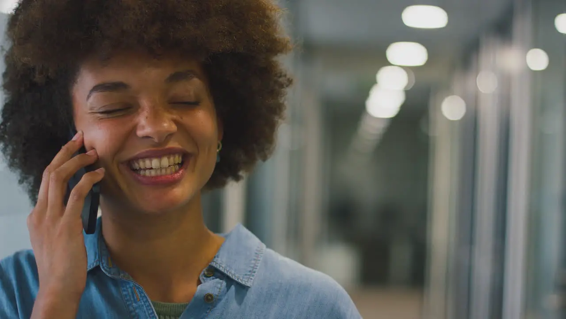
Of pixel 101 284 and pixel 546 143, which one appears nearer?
pixel 101 284

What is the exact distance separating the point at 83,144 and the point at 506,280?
325cm

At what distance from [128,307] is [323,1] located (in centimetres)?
382

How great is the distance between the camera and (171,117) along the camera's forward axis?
3.72ft

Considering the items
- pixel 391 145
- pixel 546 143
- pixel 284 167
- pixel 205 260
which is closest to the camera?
pixel 205 260

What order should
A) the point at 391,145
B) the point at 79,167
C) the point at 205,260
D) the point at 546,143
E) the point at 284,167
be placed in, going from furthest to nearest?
the point at 391,145 → the point at 284,167 → the point at 546,143 → the point at 205,260 → the point at 79,167

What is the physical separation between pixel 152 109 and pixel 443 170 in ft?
20.5

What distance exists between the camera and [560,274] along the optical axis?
2664 mm

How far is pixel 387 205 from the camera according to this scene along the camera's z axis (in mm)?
12453

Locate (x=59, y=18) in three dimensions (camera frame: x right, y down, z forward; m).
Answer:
(-0.43, -0.27, 1.13)

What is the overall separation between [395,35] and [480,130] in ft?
3.72

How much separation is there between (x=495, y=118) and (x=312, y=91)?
287 cm

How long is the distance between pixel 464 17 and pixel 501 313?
89.0 inches

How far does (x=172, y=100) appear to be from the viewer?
115 centimetres

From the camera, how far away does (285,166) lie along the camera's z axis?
212 inches

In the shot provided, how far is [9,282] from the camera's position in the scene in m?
1.14

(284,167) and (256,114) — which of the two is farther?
(284,167)

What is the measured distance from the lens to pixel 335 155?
13211 millimetres

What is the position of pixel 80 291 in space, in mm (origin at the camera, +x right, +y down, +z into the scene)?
(-353, 229, 1027)

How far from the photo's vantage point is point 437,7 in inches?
173

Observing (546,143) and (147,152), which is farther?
(546,143)

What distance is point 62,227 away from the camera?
105 centimetres

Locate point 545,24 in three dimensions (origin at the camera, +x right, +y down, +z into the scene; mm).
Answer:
(1360, -700, 3055)
